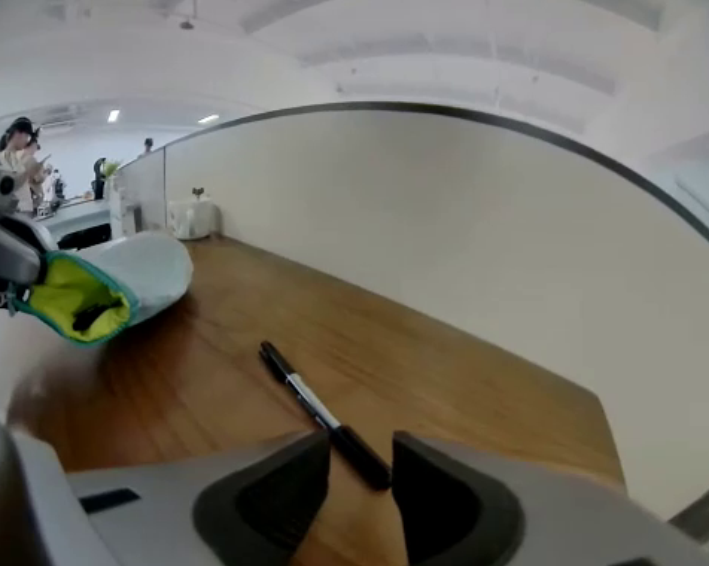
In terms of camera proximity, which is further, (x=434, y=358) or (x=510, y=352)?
(x=510, y=352)

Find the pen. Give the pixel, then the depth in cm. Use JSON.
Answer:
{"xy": [310, 404], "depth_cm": 13.8}

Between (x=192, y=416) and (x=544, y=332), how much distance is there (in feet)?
1.19

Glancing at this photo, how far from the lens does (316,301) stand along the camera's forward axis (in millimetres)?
287

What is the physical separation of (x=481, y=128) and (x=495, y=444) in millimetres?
319

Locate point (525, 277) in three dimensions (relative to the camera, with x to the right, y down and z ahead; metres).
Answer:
(0.200, -0.012, 0.228)

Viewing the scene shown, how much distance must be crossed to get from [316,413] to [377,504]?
6.9cm

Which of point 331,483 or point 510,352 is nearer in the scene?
point 331,483

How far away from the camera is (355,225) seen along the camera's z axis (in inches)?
13.04

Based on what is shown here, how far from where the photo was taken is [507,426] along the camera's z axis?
142mm

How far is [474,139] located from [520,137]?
5.3 centimetres

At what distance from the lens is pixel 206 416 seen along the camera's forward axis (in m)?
0.12

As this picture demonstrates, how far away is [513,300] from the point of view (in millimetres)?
239

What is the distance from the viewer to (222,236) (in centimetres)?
51.5

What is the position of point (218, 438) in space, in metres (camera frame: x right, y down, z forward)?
(-0.087, 0.093, 0.106)

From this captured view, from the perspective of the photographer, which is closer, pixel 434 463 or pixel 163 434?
pixel 434 463

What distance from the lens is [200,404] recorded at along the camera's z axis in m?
0.12

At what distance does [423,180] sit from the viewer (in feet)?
0.88
